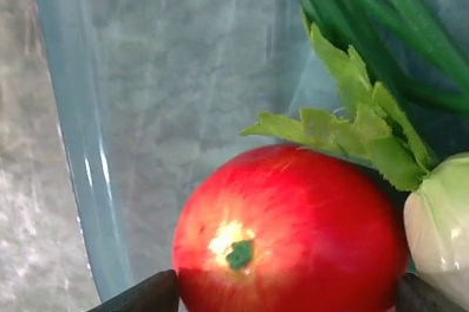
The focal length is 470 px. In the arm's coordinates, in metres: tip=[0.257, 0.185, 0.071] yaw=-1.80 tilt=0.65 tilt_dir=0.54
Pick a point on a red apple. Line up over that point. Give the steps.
Red apple: pixel (290, 246)
Spot straight below the gripper: (284, 284)
Gap right in the picture ≈ 0.007 m
Gap up in the picture ≈ 0.018 m
Picture right, in the arm's axes = (cos(yaw), sin(yaw)) = (cos(-1.80), sin(-1.80)) = (-0.227, -0.974)
Picture up, in the arm's axes = (-sin(yaw), cos(yaw)) = (0.974, -0.227)
Move = gap right × picture right + gap up × picture up = 0.007 × (-0.227, -0.974) + 0.018 × (0.974, -0.227) = (0.016, -0.011) m
Goal = tip + move = (0.257, 0.185) + (0.016, -0.011) = (0.273, 0.174) m
Distance to move = √(0.016² + (-0.011)²) = 0.019 m
Lined up before moving (within 0.02 m)? 0.019 < 0.02, so yes
